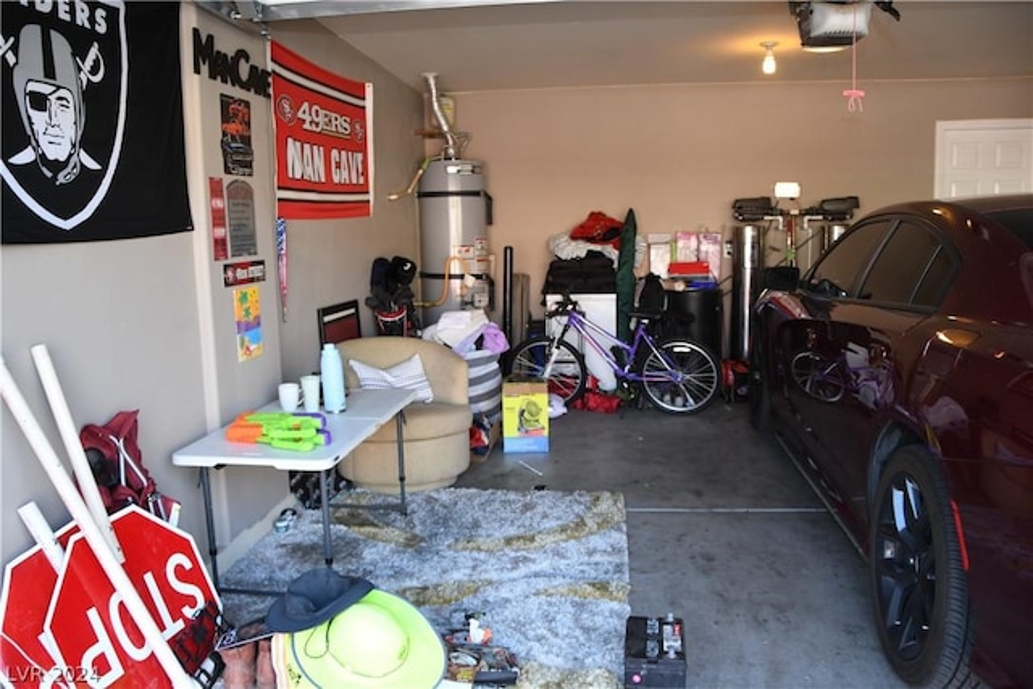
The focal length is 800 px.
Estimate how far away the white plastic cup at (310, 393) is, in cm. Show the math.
Endpoints: (309, 374), (311, 413)
Physical size ~ 15.6 cm
Size in pixels = sqrt((311 - 309)**2 + (413 - 374)**2) = 39 px
Distance from the camera = focal length * physical size / size in pixels = 800 * 15.6 / 39 = 320.0 cm
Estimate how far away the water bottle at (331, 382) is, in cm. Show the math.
Endpoints: (328, 343), (337, 413)
Physical size ~ 28.0 cm
Size in pixels = sqrt((337 - 328)**2 + (413 - 343)**2) = 71 px
Distance from the camera = focal length * physical size / size in pixels = 800 * 28.0 / 71 = 315.5 cm
